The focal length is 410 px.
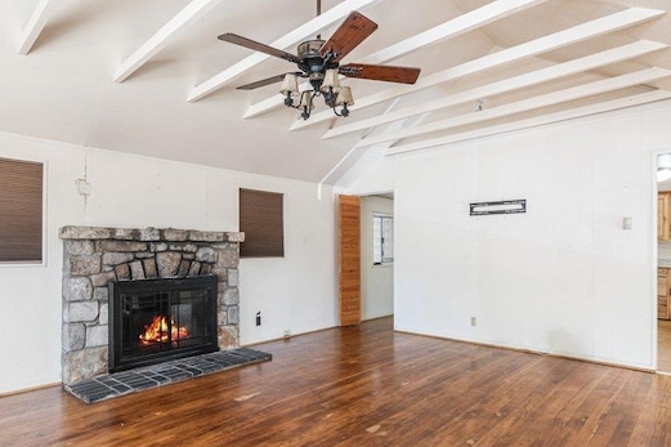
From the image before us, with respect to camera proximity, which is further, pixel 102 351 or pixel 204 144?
pixel 204 144

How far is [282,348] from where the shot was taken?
525 centimetres

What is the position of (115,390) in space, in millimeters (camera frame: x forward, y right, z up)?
(3513, -1927, -1468)

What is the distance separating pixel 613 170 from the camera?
4582 mm

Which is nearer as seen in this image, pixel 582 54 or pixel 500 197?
pixel 582 54

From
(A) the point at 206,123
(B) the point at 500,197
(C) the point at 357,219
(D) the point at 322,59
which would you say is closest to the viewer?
(D) the point at 322,59

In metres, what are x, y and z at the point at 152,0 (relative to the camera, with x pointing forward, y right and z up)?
(2.99, -1.31, 1.59)

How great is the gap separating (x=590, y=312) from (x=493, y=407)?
2.21 meters

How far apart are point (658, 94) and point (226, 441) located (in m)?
5.04

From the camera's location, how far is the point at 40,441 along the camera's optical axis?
2.71 metres

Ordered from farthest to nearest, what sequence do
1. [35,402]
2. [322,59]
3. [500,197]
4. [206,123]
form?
[500,197]
[206,123]
[35,402]
[322,59]

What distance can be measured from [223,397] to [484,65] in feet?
11.9

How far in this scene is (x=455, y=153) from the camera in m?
5.82

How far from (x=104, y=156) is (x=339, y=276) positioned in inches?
148

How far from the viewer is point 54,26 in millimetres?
2936

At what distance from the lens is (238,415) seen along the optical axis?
10.2 ft

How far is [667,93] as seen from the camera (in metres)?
4.08

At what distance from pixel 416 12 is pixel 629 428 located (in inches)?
157

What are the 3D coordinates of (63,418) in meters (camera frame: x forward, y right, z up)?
(3.08, -2.09, -1.50)

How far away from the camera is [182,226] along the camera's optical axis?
491 centimetres

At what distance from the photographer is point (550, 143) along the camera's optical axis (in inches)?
198

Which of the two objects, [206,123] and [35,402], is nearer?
[35,402]

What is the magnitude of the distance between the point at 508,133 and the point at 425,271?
219cm
